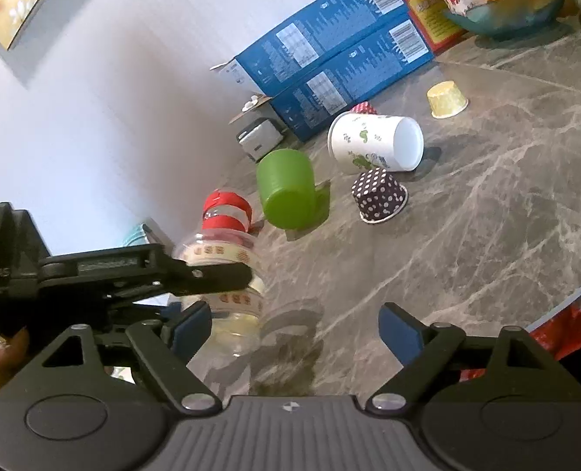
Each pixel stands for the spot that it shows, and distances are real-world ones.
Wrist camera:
So how far is point [67, 249] from point [329, 190]? A rough figure will do.
~105 cm

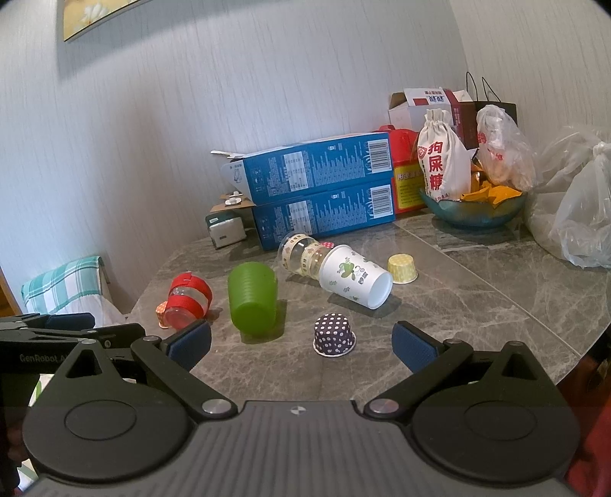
So how far is point [264, 349] from point [115, 311]? A rough figure will do.
~67 cm

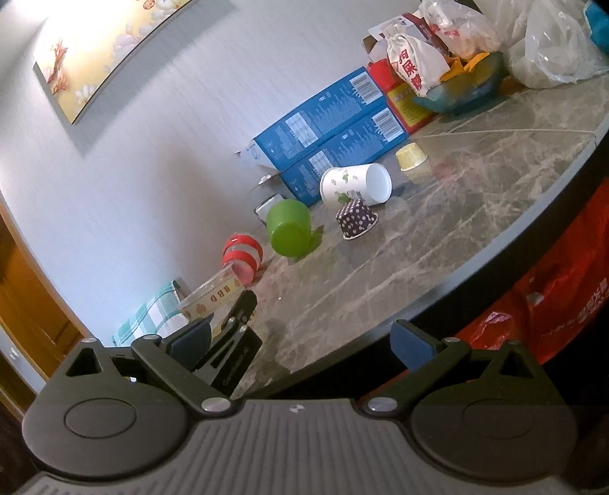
So how far is point [401, 121] from point [106, 261]? A rough figure will do.
~113 cm

